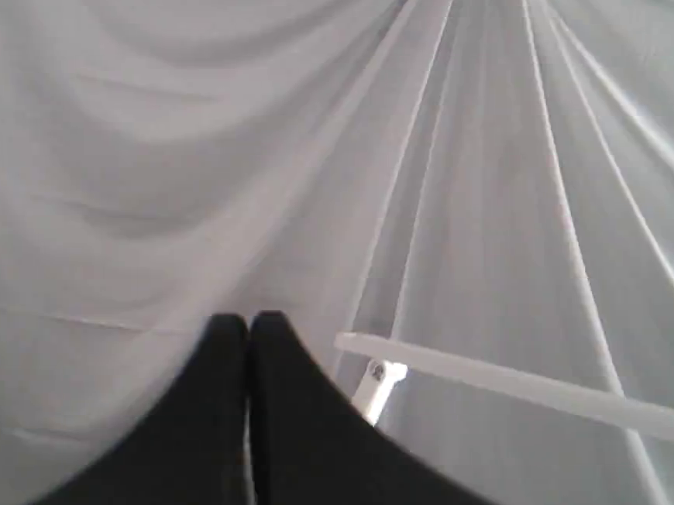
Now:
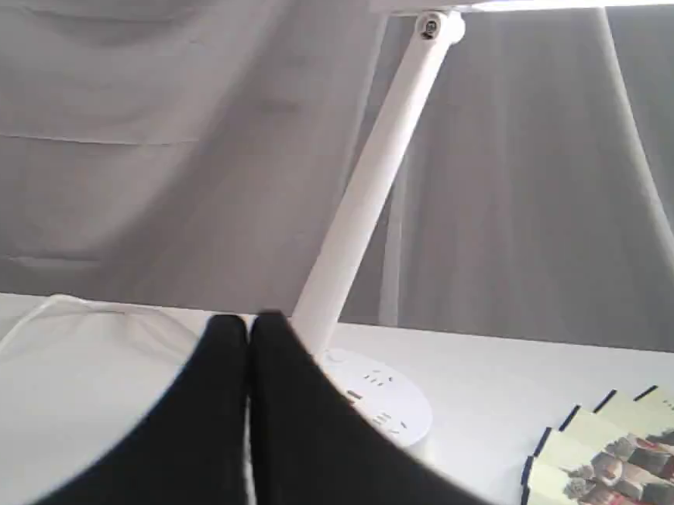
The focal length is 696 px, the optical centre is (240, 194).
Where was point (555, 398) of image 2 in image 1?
out of view
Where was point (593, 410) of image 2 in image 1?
out of view
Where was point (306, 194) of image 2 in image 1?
hidden
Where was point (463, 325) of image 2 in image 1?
out of view
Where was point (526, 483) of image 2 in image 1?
out of view
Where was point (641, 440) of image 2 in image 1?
out of view
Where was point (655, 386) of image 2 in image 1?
out of view
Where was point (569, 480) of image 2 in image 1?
out of view
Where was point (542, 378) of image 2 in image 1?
out of view
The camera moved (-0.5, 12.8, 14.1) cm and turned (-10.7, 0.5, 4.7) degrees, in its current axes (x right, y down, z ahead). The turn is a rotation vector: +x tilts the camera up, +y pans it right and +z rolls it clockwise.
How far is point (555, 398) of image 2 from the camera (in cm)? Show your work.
Same point in image 1: out of view, so can't triangulate
Estimated depth ≈ 62.6 cm
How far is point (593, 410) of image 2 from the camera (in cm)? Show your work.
Same point in image 1: out of view, so can't triangulate
Estimated depth ≈ 61.3 cm
